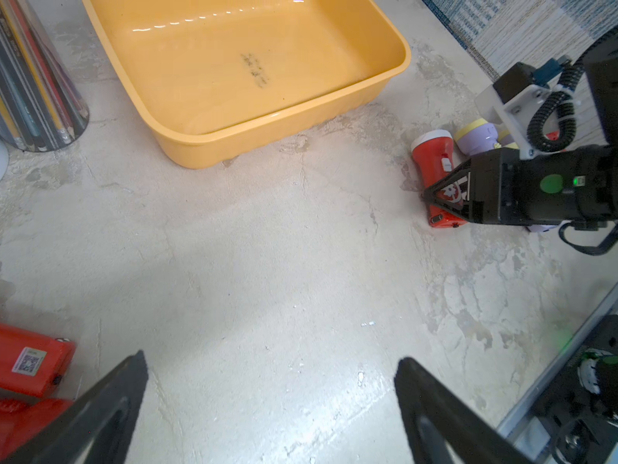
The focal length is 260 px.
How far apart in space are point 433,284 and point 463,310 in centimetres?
4.3

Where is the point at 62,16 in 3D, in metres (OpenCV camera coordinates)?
(-0.317, -0.261, 0.286)

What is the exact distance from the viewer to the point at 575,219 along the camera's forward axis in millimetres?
246

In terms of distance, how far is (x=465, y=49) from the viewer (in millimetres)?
573

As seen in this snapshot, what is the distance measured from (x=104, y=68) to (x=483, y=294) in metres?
0.53

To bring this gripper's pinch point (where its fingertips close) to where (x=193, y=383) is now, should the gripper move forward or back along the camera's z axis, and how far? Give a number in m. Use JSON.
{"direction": "forward", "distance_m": 0.120}

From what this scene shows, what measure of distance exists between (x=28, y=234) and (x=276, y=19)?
422 mm

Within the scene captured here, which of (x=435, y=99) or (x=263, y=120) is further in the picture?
(x=435, y=99)

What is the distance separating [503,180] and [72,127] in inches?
16.89

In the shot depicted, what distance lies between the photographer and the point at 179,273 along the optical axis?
240 mm

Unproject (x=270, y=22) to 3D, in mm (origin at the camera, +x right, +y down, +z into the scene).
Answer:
(-61, -306, 391)

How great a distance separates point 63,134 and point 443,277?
0.45 metres

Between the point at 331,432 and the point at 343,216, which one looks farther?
the point at 343,216

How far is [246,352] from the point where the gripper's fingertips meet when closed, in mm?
160

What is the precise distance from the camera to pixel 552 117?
26.0 cm

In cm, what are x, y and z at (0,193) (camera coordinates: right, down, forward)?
(-29.4, -3.4, 20.8)

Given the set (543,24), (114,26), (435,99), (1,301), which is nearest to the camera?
(1,301)

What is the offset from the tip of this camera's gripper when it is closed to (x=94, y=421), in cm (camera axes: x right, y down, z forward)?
(-4.2, -0.2, -3.5)

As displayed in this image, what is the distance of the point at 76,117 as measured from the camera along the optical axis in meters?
0.24

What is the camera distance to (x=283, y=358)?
0.25 m

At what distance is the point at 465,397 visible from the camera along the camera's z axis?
0.970ft

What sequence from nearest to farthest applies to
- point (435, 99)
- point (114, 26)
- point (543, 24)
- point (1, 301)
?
point (1, 301)
point (114, 26)
point (435, 99)
point (543, 24)

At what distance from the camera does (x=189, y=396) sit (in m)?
0.21

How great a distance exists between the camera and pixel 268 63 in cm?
36.1

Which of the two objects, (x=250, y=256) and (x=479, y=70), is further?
(x=479, y=70)

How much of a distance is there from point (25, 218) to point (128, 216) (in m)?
0.09

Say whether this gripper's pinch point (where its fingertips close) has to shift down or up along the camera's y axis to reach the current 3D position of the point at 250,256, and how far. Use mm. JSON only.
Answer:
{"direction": "up", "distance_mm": 24}
